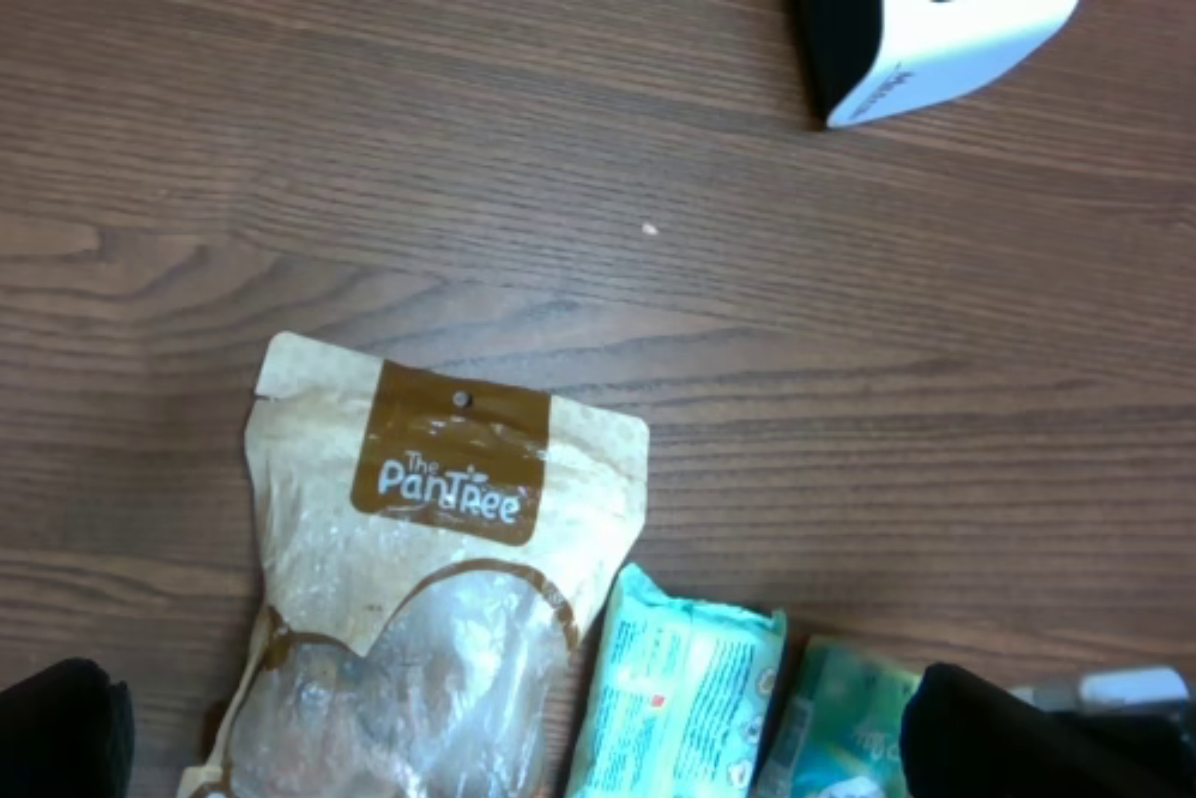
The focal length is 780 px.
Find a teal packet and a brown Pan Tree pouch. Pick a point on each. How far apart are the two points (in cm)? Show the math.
Teal packet: at (689, 660), depth: about 30.4 cm
Brown Pan Tree pouch: at (454, 490), depth: about 28.8 cm
Offset across the image: about 11.3 cm
Depth offset = 30.4 - 28.8 = 1.6 cm
Total distance = sqrt(offset across the image^2 + depth offset^2) = sqrt(11.3^2 + 1.6^2) = 11.4 cm
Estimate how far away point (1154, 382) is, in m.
0.373
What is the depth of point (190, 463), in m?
0.297
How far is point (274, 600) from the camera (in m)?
0.273
